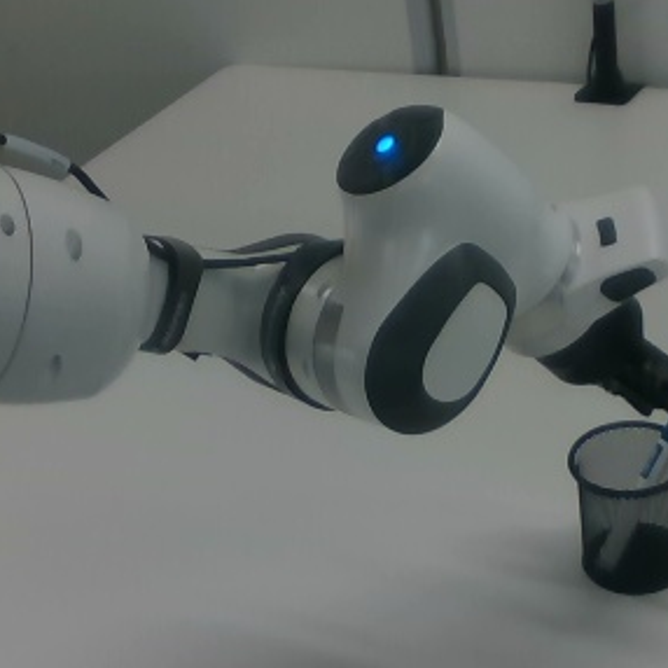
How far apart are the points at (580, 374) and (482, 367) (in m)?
0.135
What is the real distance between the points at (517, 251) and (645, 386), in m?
0.179
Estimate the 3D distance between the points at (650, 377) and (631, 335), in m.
0.035
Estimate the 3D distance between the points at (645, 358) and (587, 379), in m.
0.041
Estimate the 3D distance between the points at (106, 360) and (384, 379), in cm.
18.0
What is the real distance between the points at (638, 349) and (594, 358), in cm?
3.5
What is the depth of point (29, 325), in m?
0.612
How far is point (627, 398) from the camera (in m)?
1.026
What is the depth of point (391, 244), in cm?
77.3
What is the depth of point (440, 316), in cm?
77.1
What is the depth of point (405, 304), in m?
0.773
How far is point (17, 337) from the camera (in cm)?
61.9
